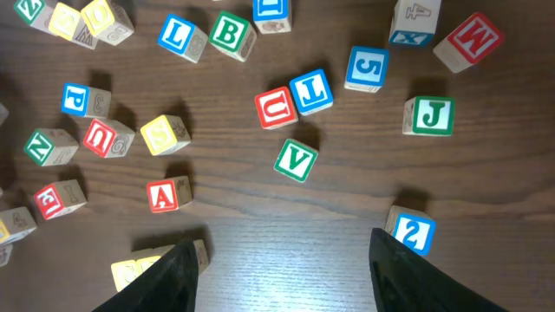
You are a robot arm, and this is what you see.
In the eye-in-hand camera, the up/down gap between the gripper's aim and the block at (477, 37) is 6.4 centimetres up.
The gap from the gripper tips to the red-faced cube at (274, 100) is around 17.0 centimetres.
For the fingertips to be even with the block at (477, 37), the arm must advance 16.0 centimetres.
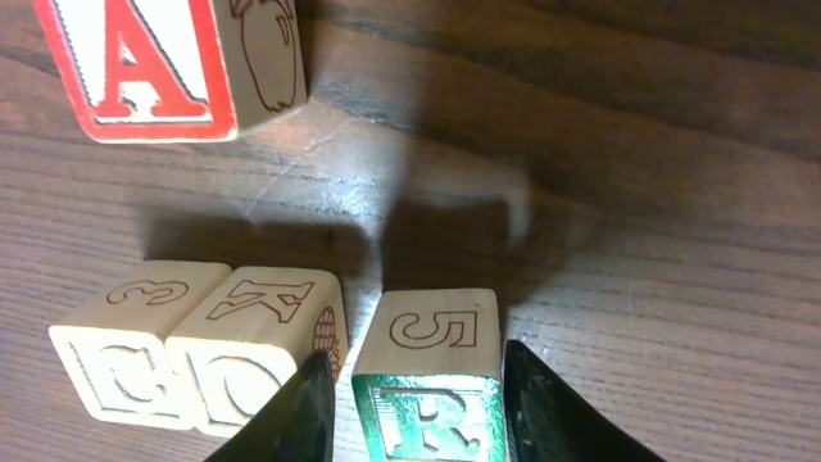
In the eye-in-hand camera, the up/down gap between the gripper's aim and the cube at (181, 68) is 6.7 centimetres up.
The gap from the gripper tips to the block at (429, 361) is around 1.4 centimetres.
